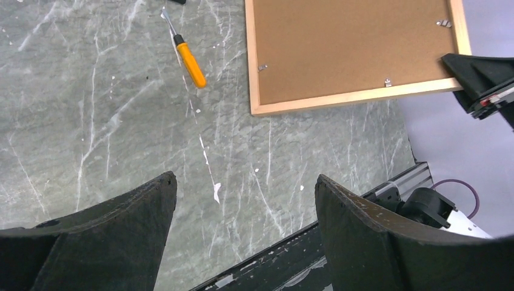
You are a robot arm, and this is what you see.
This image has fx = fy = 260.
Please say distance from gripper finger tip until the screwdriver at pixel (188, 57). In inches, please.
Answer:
12.6 inches from the fingertips.
